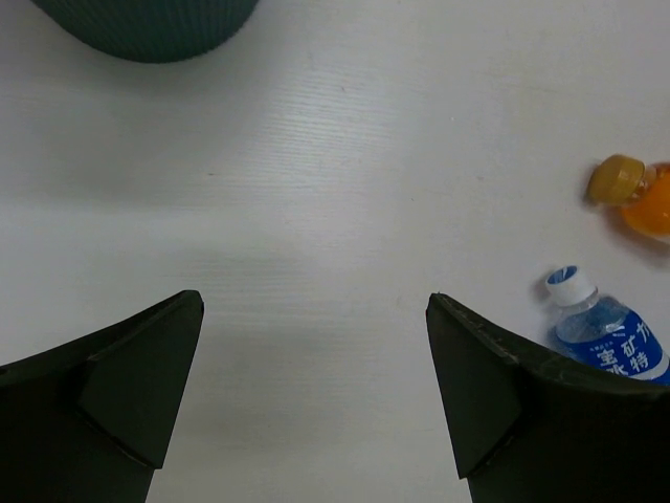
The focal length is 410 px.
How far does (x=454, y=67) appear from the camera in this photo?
0.323m

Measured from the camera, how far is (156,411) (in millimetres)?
113

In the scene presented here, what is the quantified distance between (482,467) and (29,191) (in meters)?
0.302

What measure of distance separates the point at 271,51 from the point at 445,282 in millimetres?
219

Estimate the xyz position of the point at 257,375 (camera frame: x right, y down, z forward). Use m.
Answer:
(-0.052, 0.090, 0.307)

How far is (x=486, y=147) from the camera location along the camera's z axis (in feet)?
1.091

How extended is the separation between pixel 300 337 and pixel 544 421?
0.251 m

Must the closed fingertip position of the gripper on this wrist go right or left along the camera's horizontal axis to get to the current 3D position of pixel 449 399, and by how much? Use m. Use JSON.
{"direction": "right", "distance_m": 0.042}

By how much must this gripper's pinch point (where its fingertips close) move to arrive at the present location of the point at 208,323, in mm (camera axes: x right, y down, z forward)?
(-80, 32, 147)

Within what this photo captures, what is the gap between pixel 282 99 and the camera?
11.67 inches

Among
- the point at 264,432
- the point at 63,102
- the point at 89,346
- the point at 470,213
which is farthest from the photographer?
the point at 470,213

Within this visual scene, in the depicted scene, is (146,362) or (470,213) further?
(470,213)

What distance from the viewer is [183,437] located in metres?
0.299

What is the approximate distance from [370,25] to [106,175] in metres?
0.219

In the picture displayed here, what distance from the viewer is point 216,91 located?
287 millimetres

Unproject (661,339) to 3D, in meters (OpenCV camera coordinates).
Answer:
(0.316, 0.079, 0.384)

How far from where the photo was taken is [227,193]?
293mm

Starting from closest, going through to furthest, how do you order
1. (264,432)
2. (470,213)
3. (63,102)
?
(63,102)
(264,432)
(470,213)

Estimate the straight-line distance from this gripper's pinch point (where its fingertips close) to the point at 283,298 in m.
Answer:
0.160

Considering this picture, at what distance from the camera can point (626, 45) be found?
1.155ft

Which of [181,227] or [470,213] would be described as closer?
[181,227]

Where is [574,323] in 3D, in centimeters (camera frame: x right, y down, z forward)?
(20.2, 5.5, 33.3)

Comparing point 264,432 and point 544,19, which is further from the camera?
point 544,19

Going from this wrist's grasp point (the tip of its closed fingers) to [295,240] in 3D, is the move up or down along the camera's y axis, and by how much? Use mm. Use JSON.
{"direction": "up", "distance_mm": 28}

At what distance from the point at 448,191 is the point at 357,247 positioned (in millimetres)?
88

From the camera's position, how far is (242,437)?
12.14 inches

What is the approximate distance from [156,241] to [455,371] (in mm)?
233
